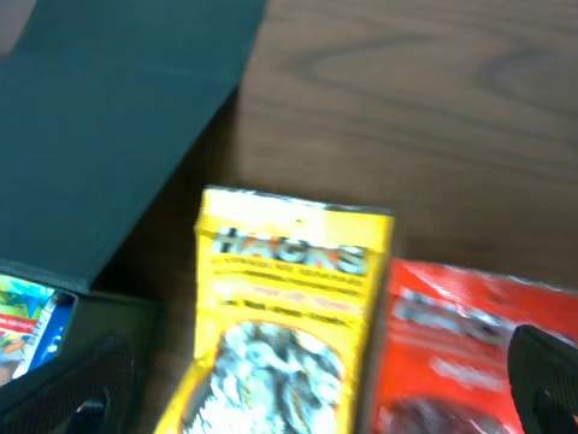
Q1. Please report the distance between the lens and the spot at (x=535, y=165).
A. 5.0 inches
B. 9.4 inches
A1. B

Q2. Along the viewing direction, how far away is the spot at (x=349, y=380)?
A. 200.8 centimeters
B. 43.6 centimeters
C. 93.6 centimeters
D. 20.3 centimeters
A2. D

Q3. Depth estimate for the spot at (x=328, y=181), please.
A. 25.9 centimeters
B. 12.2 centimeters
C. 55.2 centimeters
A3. A

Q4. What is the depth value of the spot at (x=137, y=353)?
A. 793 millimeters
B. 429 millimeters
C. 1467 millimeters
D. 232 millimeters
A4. D

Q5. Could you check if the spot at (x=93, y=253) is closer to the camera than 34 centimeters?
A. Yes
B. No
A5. A

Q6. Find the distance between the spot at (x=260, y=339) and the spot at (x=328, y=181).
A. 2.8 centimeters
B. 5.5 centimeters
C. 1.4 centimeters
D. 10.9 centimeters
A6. D

